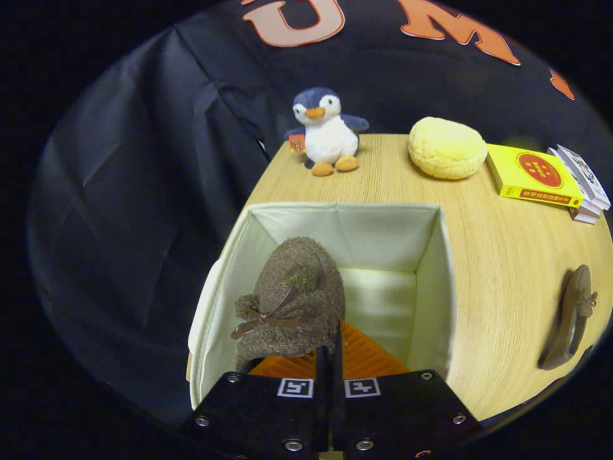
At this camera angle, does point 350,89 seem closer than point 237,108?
Yes

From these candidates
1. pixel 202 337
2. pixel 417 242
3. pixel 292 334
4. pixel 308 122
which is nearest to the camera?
pixel 292 334

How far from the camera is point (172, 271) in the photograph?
0.56m

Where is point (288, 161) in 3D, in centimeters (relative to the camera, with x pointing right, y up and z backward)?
(-5.5, 22.2, -56.3)

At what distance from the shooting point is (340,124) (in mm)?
398

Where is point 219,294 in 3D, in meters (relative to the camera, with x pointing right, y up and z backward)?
(-0.084, -0.068, -0.179)

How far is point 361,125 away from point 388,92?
0.26 m

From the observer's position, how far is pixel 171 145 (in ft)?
1.94

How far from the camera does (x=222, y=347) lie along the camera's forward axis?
6.50 inches

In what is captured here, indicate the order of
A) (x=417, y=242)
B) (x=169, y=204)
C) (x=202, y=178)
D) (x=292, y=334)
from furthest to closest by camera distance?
(x=202, y=178) > (x=169, y=204) > (x=417, y=242) > (x=292, y=334)

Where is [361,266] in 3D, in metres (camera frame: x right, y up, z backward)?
(0.075, -0.057, -0.278)

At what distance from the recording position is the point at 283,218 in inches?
8.70

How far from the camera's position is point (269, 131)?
0.80 m

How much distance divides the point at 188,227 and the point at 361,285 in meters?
0.64

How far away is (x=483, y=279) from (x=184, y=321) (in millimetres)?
774

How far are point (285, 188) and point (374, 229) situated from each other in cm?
33.5

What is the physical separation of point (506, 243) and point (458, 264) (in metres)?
0.12

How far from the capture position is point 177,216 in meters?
0.63

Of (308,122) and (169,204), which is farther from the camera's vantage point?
(169,204)

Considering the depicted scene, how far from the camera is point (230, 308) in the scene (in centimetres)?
18.6

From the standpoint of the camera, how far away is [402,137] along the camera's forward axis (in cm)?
49.3

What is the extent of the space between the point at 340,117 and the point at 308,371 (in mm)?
484

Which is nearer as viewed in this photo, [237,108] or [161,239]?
[161,239]
